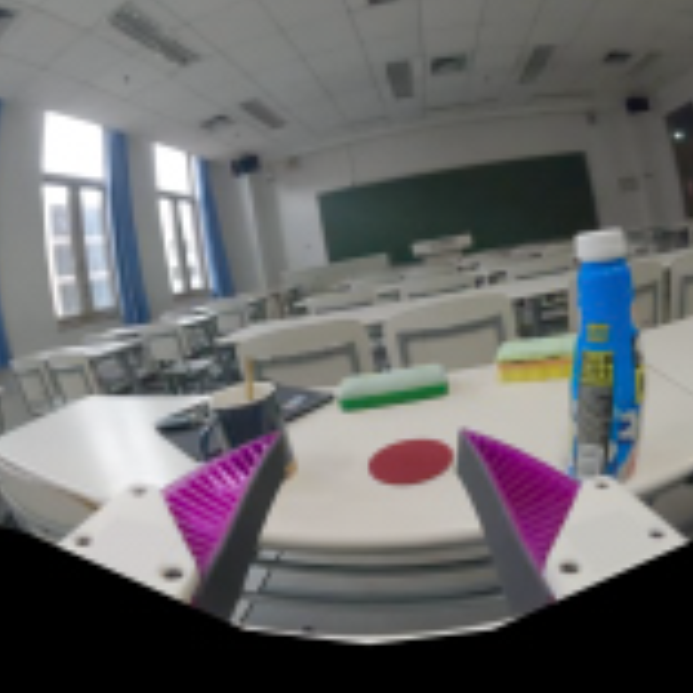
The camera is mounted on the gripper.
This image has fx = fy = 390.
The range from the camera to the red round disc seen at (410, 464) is 38.7 cm.
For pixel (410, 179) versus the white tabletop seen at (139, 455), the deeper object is pixel (410, 179).
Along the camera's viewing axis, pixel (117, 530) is 7.8 cm out.
